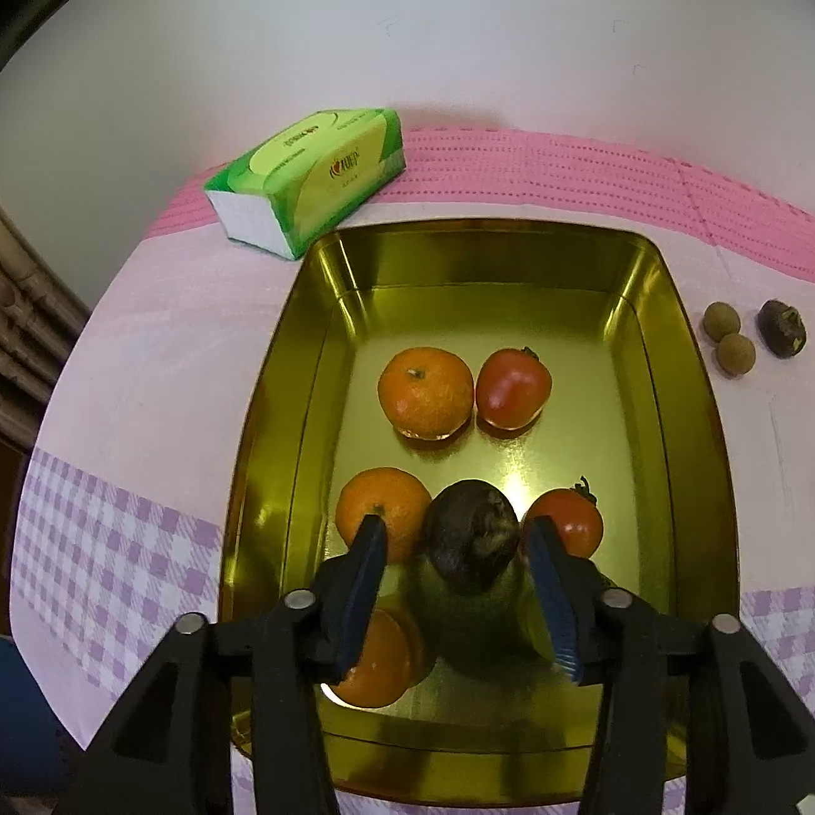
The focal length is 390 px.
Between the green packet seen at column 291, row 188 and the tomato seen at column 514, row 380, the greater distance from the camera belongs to the green packet.
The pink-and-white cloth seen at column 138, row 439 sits 7 inches from the camera.
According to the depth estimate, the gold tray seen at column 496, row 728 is 5 inches from the camera.
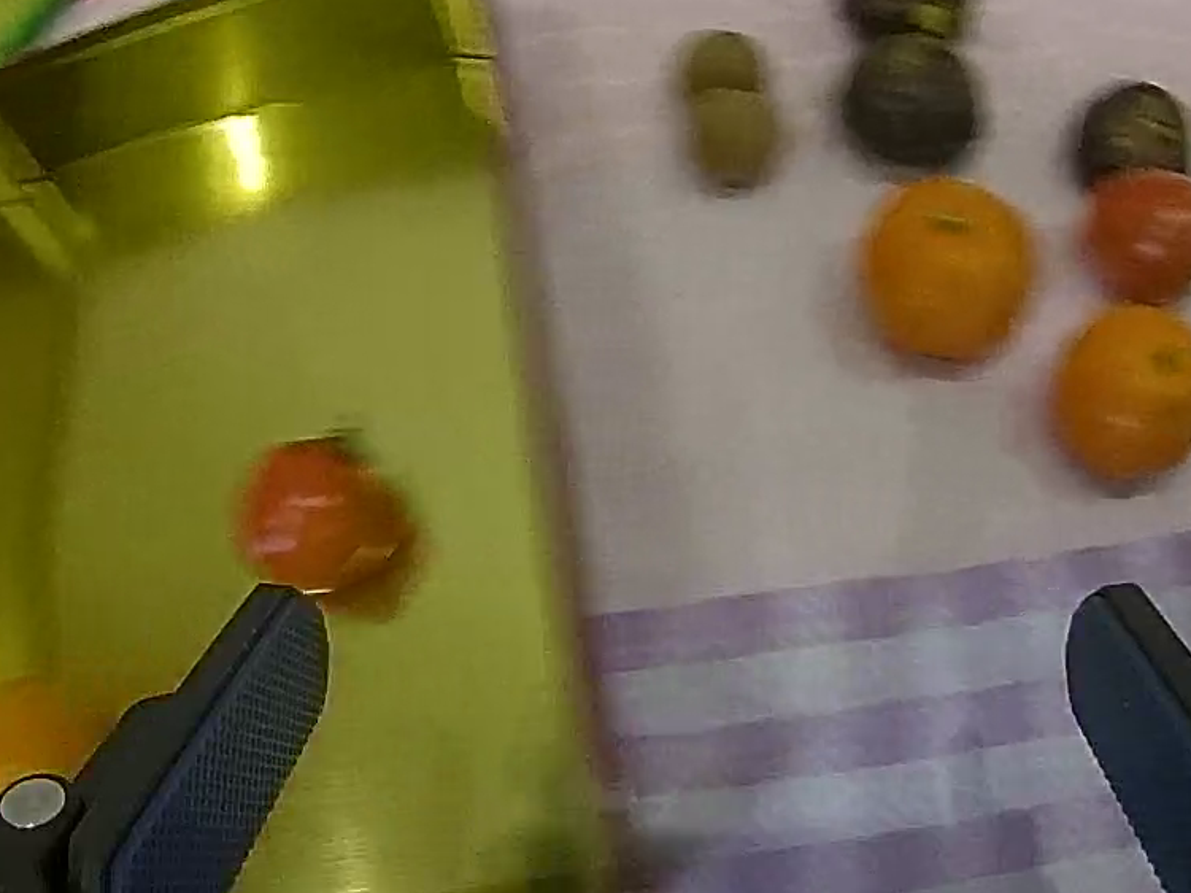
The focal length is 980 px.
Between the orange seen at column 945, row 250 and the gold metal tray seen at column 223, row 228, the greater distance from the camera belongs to the gold metal tray.
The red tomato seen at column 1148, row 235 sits 8 inches from the camera.
